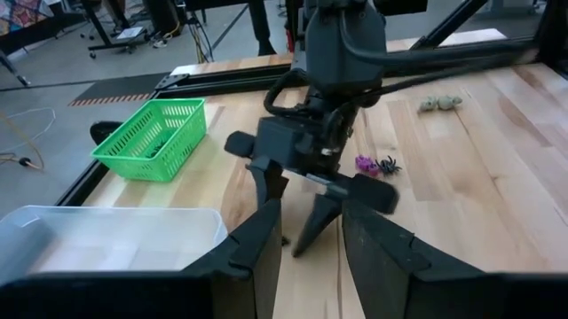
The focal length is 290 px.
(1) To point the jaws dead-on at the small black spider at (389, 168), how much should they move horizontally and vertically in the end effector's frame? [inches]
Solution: Right by 4.6 in, down by 3.0 in.
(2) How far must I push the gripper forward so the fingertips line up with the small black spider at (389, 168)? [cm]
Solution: 23.9 cm.
